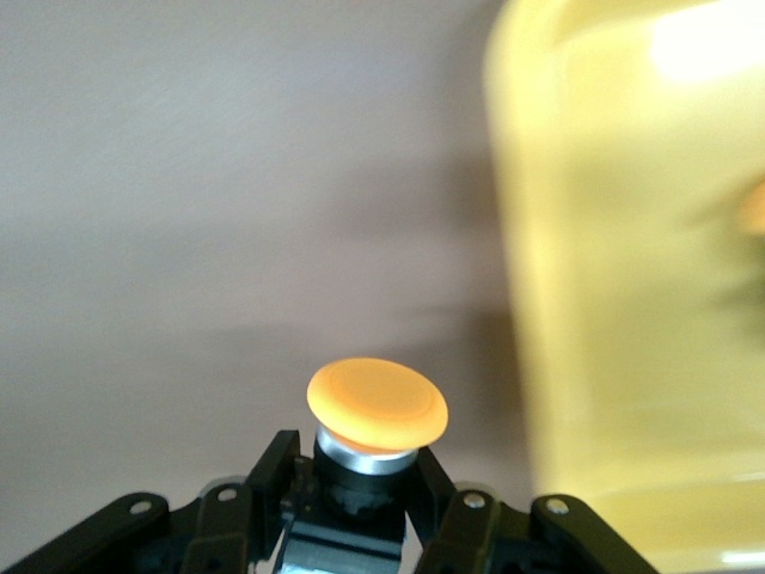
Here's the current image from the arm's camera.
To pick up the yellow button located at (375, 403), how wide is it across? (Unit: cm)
4 cm
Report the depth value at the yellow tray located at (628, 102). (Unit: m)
0.18 m
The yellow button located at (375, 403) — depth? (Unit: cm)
12 cm
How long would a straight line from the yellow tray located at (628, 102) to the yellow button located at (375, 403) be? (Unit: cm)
16 cm
